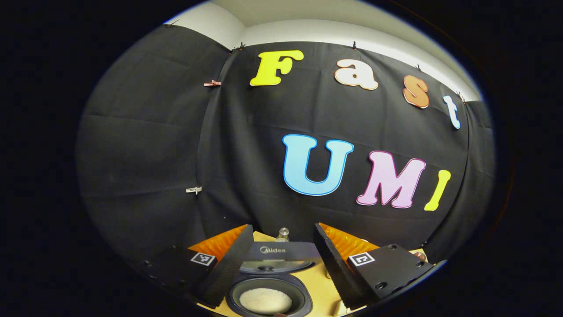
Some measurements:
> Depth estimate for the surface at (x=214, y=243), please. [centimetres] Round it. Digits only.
9
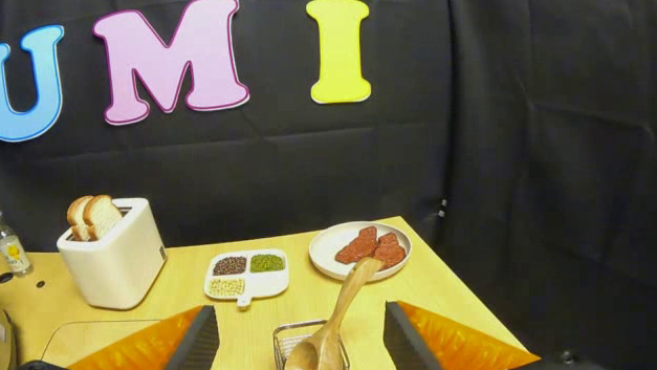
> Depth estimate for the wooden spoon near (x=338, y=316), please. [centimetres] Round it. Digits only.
32
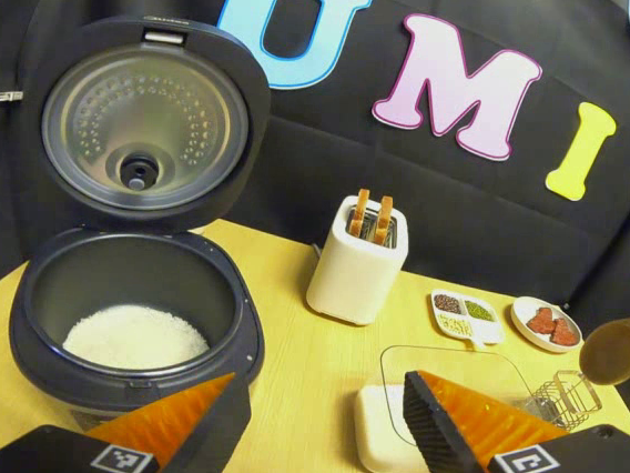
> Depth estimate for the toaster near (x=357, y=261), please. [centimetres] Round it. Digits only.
52
